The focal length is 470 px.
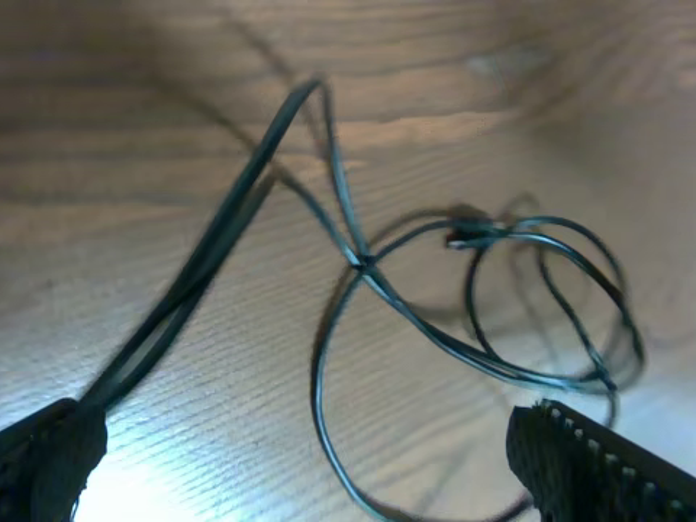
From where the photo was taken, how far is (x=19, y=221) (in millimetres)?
166

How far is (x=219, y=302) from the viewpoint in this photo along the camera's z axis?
209 millimetres

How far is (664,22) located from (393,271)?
384mm

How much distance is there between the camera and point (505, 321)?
31.6cm

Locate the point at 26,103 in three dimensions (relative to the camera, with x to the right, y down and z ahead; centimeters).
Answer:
(-12.2, -6.0, 16.8)

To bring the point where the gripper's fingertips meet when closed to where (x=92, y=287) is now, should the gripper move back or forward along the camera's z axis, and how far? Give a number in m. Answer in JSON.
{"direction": "forward", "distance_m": 0.085}

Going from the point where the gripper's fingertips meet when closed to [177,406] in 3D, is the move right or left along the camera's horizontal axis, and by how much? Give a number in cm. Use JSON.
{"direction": "left", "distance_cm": 6.5}

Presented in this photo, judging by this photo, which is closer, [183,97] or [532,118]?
[183,97]

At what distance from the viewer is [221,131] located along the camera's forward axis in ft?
0.692

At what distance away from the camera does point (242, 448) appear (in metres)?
0.214

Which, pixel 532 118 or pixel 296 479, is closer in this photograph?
pixel 296 479

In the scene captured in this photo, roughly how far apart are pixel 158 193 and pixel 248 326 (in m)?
0.072

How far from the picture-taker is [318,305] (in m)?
0.238

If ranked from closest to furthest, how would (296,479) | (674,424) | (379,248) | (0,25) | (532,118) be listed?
1. (0,25)
2. (296,479)
3. (379,248)
4. (532,118)
5. (674,424)

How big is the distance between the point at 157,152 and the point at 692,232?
48.5cm

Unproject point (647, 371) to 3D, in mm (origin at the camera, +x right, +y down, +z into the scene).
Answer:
(252, 94, 416)

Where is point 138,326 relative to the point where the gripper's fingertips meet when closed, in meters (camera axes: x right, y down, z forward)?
(-0.079, -0.006, 0.095)

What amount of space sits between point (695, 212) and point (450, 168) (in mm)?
320

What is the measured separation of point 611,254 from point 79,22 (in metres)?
0.387

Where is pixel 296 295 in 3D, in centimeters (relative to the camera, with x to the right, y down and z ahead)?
(-2.6, 1.7, 23.1)

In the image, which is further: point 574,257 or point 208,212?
point 574,257

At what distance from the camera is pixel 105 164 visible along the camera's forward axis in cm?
18.3

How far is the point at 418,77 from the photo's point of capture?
0.914 ft

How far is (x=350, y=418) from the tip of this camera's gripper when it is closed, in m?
0.161

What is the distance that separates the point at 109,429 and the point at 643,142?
45.1cm

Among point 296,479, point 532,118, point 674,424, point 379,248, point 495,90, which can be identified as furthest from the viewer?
point 674,424

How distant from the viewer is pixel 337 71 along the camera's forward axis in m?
0.247
